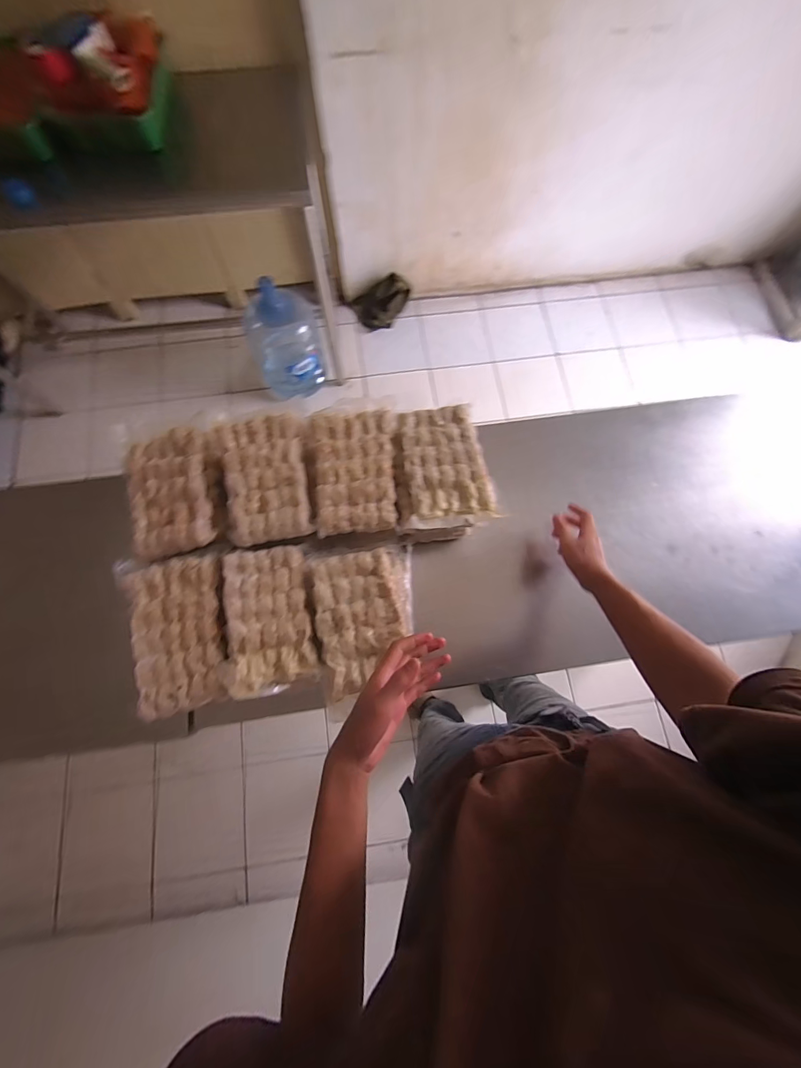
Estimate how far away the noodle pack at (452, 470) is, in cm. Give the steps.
Edges: (447, 406), (448, 534)
True size ≈ 21.4 cm
Size in the image = √((448 - 447)² + (534 - 406)²) = 128 px
Focal length ≈ 390 px
Depth = focal length × true size / size in the image = 390 × 21.4 / 128 = 65.2 cm
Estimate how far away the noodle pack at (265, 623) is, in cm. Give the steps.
Edges: (250, 550), (264, 695)
True size ≈ 21.3 cm
Size in the image = √((264 - 250)² + (695 - 550)²) = 146 px
Depth = focal length × true size / size in the image = 390 × 21.3 / 146 = 56.9 cm
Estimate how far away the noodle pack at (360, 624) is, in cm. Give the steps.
Edges: (349, 550), (349, 698)
True size ≈ 23.8 cm
Size in the image = 698 - 550 = 148 px
Depth = focal length × true size / size in the image = 390 × 23.8 / 148 = 62.7 cm
